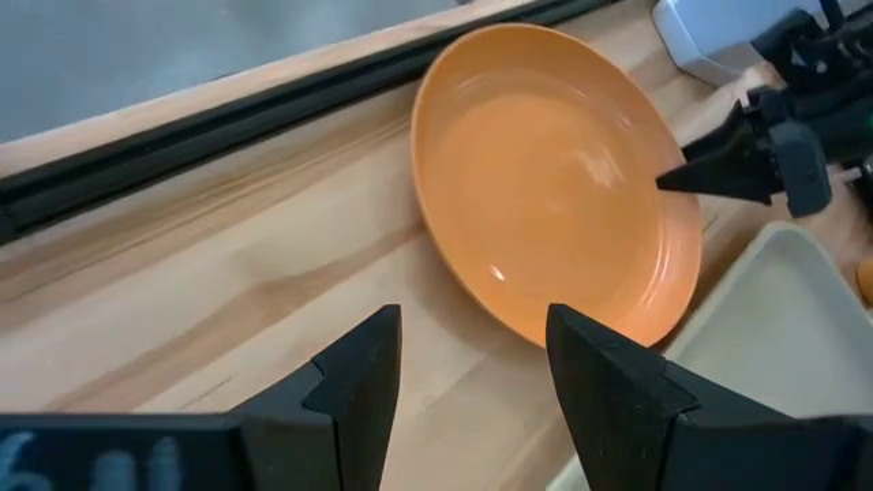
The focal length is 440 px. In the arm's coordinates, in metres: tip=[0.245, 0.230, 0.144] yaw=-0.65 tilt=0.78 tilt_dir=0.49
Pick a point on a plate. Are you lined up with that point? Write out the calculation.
Plate: at (547, 177)
Where the gripper would land if it went straight down: (353, 371)
Offset right in the image ≈ 0.142 m
Offset up in the image ≈ 0.149 m
Image right, in the arm's axes = (cos(yaw), sin(yaw)) = (cos(-0.65), sin(-0.65)) = (0.796, -0.605)
Image up, in the arm's axes = (-sin(yaw), cos(yaw)) = (0.605, 0.796)
Move = offset right × image right + offset up × image up = 0.142 × (0.796, -0.605) + 0.149 × (0.605, 0.796) = (0.203, 0.033) m
Goal = tip + move = (0.245, 0.230) + (0.203, 0.033) = (0.448, 0.263) m
Length of the move = √(0.203² + 0.033²) = 0.206 m
Lined up (within 0.02 m)? 0.206 ≥ 0.02, so no
